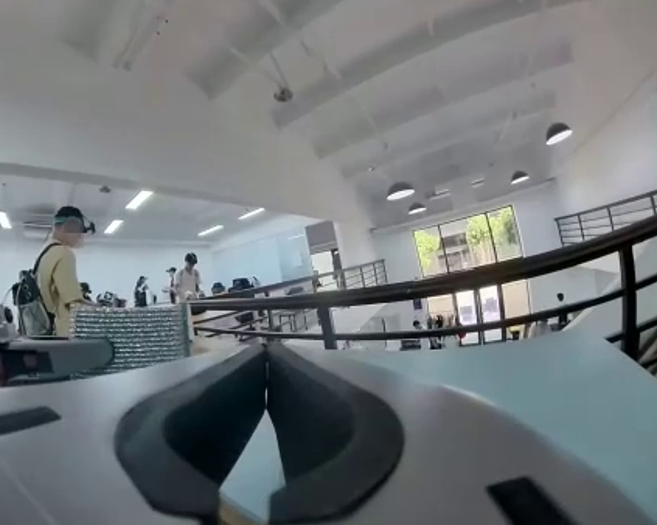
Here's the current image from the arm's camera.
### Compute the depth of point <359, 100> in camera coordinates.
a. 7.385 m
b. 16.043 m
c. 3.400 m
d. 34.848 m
c. 3.400 m

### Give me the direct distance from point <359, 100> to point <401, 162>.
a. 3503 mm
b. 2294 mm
b. 2294 mm

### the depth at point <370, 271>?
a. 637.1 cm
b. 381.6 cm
a. 637.1 cm

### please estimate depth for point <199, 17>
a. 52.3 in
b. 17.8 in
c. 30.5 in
a. 52.3 in

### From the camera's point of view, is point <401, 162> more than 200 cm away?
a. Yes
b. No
a. Yes

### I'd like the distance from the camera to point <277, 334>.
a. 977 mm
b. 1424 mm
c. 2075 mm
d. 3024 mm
b. 1424 mm

